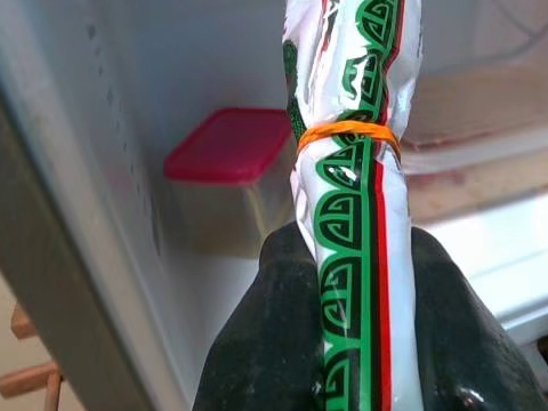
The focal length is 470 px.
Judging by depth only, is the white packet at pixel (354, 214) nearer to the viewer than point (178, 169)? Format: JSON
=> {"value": true}
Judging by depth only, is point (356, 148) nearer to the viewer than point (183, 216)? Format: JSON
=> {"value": true}
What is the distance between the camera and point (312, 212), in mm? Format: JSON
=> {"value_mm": 71}
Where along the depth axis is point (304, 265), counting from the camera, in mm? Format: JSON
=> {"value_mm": 70}
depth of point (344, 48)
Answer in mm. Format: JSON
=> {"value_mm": 88}
